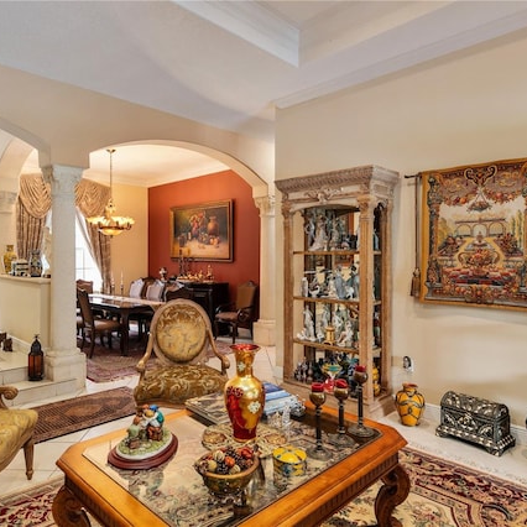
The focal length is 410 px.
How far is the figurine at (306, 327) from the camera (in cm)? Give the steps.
Edge pixels: (307, 308), (302, 340)
True size ≈ 31.4 cm
Size in pixels = √((307 − 302)² + (340 − 308)²) = 32 px
Distance from the camera = focal length × true size / size in pixels = 410 × 31.4 / 32 = 402.3 cm
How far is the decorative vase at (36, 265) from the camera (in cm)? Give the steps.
Edge pixels: (36, 249), (36, 277)
True size ≈ 35.3 cm
Size in pixels = 277 − 249 = 28 px
Distance from the camera = focal length × true size / size in pixels = 410 × 35.3 / 28 = 516.9 cm
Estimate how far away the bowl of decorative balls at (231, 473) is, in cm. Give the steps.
Edge pixels: (194, 466), (259, 466)
True size ≈ 23.1 cm
Size in pixels = 259 − 194 = 65 px
Distance from the camera = focal length × true size / size in pixels = 410 × 23.1 / 65 = 145.7 cm
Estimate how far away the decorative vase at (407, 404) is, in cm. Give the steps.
Edge pixels: (409, 383), (409, 426)
True size ≈ 35.6 cm
Size in pixels = 426 − 383 = 43 px
Distance from the camera = focal length × true size / size in pixels = 410 × 35.6 / 43 = 339.4 cm
